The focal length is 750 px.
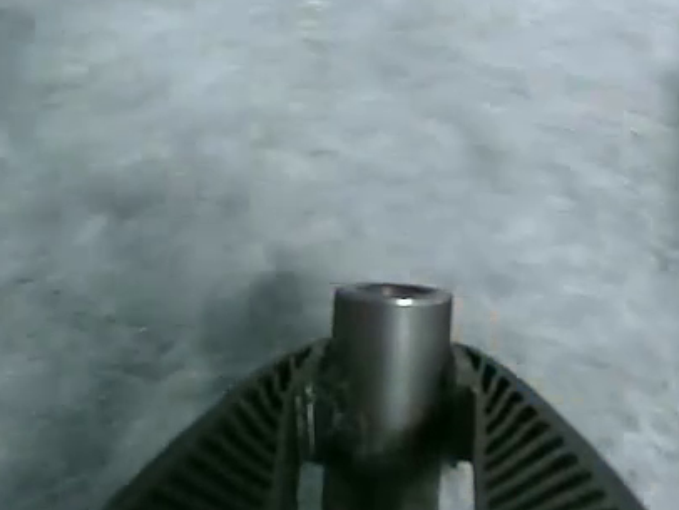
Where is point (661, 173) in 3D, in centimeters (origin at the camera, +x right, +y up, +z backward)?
(10.1, 2.6, -22.8)

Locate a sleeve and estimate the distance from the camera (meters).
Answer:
[390, 335], 0.109 meters

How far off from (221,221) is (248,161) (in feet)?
0.073

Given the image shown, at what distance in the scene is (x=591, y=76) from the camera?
0.826ft

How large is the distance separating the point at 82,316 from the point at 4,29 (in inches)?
4.30

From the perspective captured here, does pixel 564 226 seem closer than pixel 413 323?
No

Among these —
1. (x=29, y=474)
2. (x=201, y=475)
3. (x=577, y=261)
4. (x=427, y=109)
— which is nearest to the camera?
(x=201, y=475)

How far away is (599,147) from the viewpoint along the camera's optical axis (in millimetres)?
233

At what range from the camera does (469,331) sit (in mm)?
194

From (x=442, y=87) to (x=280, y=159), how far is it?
0.201 ft

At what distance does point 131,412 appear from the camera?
0.180 meters

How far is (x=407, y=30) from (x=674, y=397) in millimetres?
149

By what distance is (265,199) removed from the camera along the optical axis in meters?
0.214

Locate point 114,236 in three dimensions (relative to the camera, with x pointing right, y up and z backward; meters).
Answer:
(-0.058, 0.005, -0.205)

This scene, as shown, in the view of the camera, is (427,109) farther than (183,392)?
Yes

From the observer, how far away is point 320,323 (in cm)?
19.3

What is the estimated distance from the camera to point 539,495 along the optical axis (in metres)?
0.091

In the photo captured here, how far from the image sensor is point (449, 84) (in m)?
0.245
